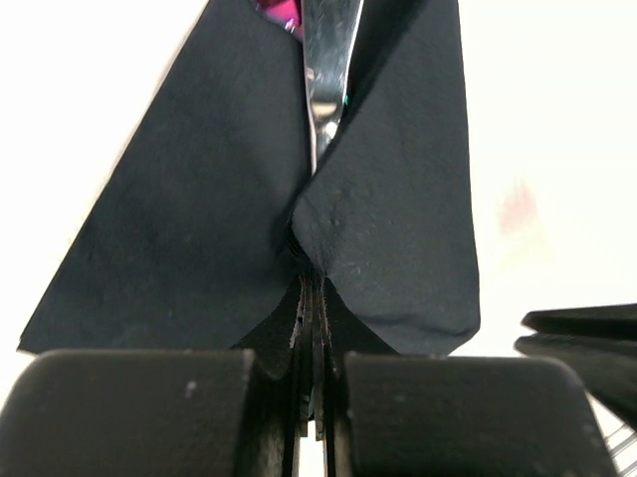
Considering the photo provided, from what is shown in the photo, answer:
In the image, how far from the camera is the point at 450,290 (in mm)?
182

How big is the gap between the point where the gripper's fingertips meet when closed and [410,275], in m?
0.049

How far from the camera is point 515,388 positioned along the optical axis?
0.033 m

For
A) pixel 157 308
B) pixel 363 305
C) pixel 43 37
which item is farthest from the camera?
pixel 363 305

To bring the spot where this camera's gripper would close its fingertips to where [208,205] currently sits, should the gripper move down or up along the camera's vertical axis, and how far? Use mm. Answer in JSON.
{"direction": "up", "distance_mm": 31}

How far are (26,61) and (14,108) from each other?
0.014 meters

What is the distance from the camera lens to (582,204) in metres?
0.196

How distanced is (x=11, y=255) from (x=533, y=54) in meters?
0.210

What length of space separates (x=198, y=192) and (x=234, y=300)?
4.4cm

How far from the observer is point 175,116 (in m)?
0.126

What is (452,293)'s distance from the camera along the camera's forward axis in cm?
18.3

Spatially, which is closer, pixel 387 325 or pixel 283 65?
pixel 283 65

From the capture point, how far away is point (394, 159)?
155 millimetres

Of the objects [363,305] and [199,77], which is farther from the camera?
[363,305]

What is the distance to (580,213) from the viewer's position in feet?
0.647

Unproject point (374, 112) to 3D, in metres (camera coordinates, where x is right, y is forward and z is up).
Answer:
(0.021, 0.147, 0.048)

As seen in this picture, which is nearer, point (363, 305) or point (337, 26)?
point (337, 26)

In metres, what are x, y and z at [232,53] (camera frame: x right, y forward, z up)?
(-0.028, 0.125, 0.060)

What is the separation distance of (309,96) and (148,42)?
5.3 cm

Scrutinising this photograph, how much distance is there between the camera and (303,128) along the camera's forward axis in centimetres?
14.1

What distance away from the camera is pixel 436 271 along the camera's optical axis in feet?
0.579

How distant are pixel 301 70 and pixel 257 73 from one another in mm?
16

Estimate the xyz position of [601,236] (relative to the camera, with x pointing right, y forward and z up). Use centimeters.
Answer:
(15.1, 20.7, 0.2)

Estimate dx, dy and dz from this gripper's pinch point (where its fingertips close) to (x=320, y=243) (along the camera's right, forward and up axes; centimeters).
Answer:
(0.4, 0.5, 1.7)

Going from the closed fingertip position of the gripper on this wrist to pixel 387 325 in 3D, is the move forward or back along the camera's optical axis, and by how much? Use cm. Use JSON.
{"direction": "forward", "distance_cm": 2.7}

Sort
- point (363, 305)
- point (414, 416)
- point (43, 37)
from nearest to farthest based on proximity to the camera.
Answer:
point (414, 416) < point (43, 37) < point (363, 305)

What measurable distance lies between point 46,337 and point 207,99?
9.7 cm
